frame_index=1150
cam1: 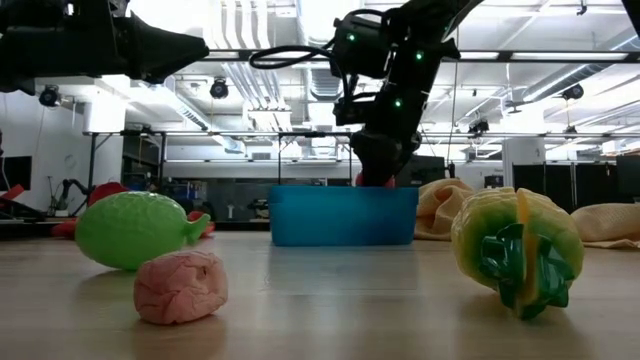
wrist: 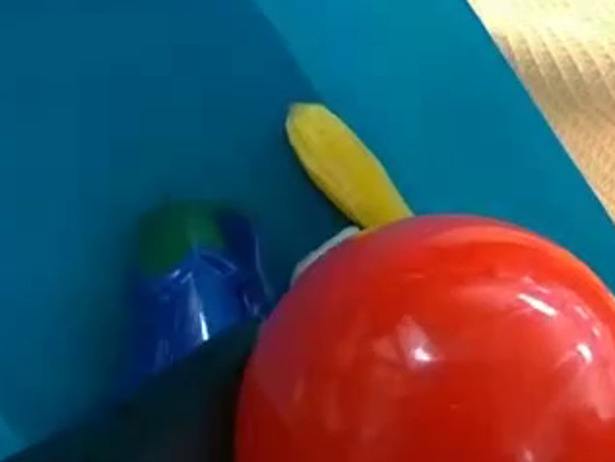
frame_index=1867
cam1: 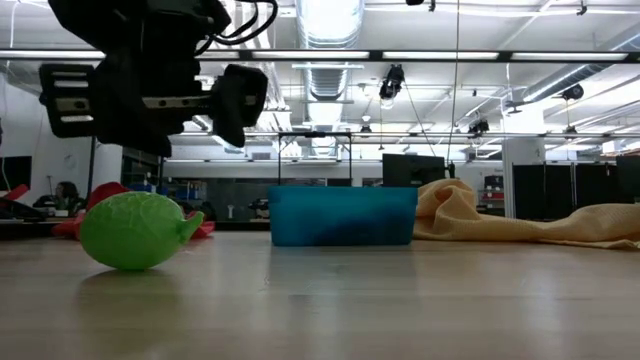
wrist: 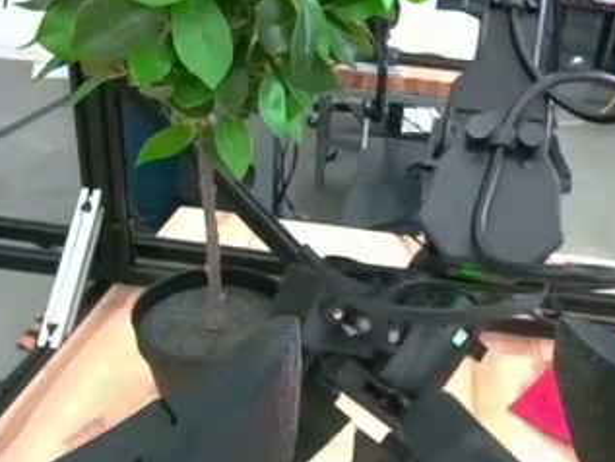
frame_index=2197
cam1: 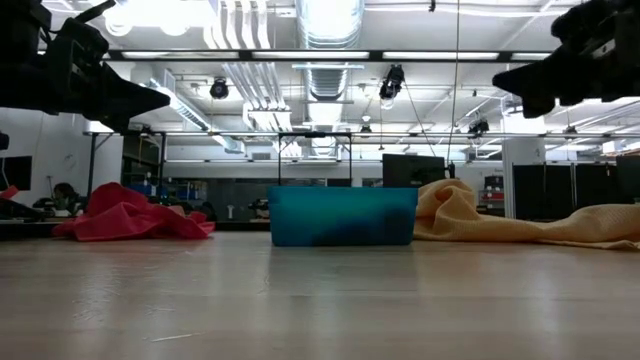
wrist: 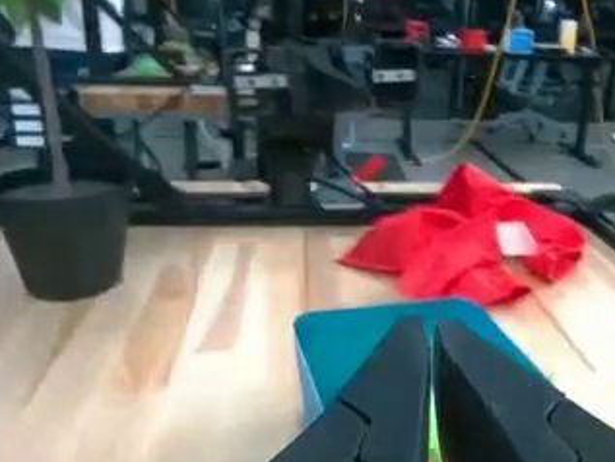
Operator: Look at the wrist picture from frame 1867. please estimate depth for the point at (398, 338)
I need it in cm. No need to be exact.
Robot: It's about 27 centimeters away.
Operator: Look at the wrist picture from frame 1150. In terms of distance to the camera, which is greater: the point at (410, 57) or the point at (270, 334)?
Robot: It's the point at (410, 57).
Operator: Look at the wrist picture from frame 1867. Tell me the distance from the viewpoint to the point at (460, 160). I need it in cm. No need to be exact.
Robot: Maybe 28 centimeters.
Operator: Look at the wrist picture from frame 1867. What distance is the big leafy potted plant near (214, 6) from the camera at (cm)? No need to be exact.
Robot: Looks like 28 centimeters.
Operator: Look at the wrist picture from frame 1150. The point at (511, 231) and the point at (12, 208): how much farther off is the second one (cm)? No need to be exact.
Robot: by 8 centimeters
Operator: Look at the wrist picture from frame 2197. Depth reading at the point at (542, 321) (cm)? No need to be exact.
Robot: The camera is 53 centimeters from the point at (542, 321).
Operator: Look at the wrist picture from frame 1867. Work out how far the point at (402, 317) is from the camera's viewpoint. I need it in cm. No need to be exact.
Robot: The depth is 26 centimeters.
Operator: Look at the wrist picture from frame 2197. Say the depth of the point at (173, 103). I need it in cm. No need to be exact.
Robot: I'd estimate 172 centimeters.
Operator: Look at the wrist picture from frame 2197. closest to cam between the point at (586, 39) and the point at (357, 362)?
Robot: The point at (357, 362), I think.
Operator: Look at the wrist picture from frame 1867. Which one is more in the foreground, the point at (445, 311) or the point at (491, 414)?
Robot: The point at (445, 311) is nearer.
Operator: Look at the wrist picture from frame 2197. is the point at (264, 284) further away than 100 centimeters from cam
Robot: no
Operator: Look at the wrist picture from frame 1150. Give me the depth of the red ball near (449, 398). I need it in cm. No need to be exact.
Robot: Maybe 7 centimeters.
